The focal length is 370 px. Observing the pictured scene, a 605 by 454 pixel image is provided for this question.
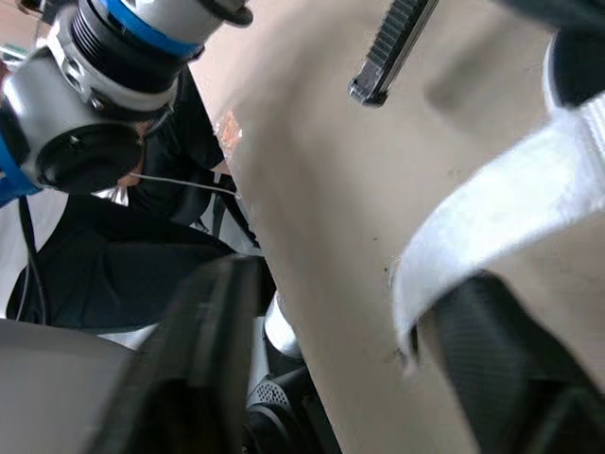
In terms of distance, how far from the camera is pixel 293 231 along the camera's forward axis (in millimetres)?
219

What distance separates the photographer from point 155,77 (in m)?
0.201

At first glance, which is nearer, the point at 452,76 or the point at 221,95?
the point at 452,76

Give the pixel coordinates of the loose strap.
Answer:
(492, 199)

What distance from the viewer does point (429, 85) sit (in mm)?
164

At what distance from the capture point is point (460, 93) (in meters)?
0.152

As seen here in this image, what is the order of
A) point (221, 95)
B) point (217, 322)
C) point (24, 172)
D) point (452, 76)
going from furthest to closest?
1. point (221, 95)
2. point (24, 172)
3. point (452, 76)
4. point (217, 322)

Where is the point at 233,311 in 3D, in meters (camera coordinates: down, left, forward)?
(0.016, 0.014, 0.073)

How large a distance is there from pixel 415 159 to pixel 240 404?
13.1 cm

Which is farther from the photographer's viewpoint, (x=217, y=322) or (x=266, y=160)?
(x=266, y=160)

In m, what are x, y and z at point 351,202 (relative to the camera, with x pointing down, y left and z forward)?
(-0.015, -0.025, 0.189)

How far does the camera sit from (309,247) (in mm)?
207

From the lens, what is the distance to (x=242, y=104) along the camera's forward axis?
29.1 centimetres

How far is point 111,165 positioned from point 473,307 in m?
0.236

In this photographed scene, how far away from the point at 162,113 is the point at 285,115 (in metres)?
0.078

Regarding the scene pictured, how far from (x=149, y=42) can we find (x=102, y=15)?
24 mm

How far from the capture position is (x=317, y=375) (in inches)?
7.36

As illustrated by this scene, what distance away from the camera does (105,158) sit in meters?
0.228
